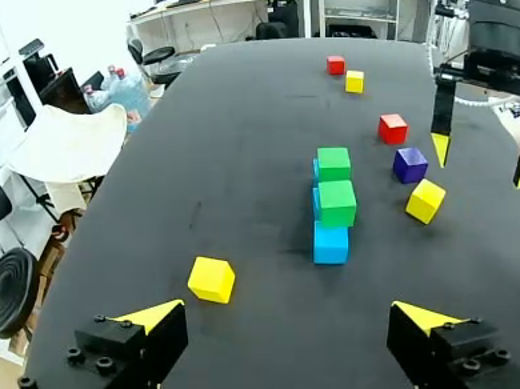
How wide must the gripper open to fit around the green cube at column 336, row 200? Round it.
About 3 cm

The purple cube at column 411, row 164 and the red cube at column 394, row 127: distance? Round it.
About 8 cm

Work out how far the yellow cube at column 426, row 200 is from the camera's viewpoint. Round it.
About 27 cm

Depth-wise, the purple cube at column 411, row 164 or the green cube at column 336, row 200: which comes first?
The green cube

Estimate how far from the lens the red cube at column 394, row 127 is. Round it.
About 35 cm

